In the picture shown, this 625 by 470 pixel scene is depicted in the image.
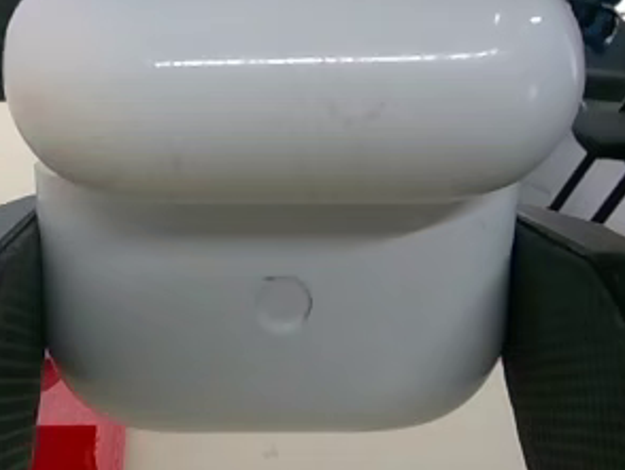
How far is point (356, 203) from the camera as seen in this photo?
0.266 feet

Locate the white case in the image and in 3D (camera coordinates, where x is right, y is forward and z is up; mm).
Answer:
[285,224], at (-3, 83, 1)

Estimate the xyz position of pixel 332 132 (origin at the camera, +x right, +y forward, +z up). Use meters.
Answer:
(0.002, 0.074, 0.009)

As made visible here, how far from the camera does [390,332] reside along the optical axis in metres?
0.088

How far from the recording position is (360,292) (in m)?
0.086

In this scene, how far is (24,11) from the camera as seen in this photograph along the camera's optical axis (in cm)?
7.7

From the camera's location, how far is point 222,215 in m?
0.082

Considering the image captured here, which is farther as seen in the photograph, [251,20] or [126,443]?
[126,443]

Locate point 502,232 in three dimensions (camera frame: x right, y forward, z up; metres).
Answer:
(0.019, 0.089, 0.000)

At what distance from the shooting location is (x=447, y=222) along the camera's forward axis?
0.280 ft

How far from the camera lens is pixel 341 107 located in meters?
0.073

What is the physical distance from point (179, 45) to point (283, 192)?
0.054 feet

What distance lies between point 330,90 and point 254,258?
0.020m

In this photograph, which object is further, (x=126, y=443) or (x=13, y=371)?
(x=126, y=443)

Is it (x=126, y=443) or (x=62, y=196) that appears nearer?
(x=62, y=196)

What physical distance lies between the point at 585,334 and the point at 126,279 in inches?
1.72

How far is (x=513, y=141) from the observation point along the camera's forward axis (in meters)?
0.077
